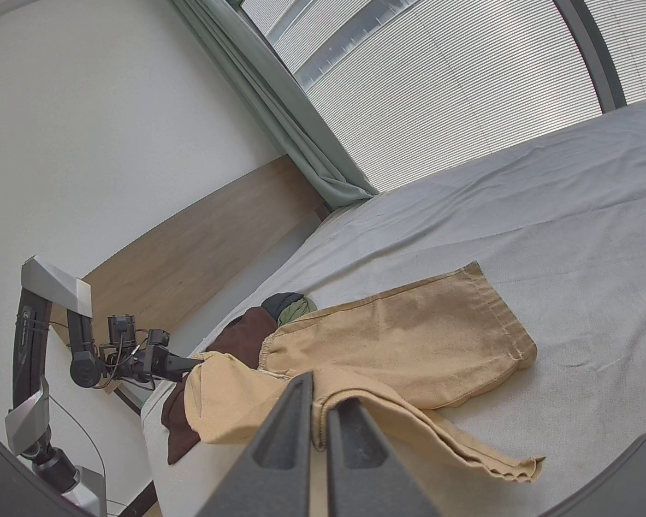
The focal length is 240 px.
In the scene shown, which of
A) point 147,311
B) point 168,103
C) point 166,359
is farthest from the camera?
point 168,103

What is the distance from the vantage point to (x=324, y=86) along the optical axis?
1142 millimetres

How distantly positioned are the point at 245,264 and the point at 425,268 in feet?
2.815

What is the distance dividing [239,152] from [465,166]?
1.137 meters

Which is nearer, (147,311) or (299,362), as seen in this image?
(299,362)

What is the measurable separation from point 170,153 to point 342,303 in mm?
1077

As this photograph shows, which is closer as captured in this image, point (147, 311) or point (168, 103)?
point (147, 311)

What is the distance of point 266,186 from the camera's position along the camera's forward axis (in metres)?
1.274

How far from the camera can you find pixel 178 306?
0.872 metres

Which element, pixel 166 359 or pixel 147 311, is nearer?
pixel 166 359

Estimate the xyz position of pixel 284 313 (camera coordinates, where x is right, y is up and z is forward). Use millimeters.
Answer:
(-97, -140, 597)

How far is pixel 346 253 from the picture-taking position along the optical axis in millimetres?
801

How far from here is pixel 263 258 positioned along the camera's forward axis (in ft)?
3.901

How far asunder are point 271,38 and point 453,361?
174.1 centimetres

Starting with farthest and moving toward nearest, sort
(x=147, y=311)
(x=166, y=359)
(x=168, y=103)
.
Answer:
(x=168, y=103) → (x=147, y=311) → (x=166, y=359)

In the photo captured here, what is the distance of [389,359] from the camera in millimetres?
326

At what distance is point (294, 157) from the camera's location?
50.72 inches

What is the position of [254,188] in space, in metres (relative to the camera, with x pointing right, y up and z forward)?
(-0.368, 0.375, 1.221)

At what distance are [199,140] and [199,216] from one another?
0.435 meters

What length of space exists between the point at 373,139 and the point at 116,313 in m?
1.438

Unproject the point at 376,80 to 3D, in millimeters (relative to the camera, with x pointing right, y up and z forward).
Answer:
(275, 882, 1001)

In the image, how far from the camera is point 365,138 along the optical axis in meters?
1.209

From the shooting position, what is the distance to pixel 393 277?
1.744ft
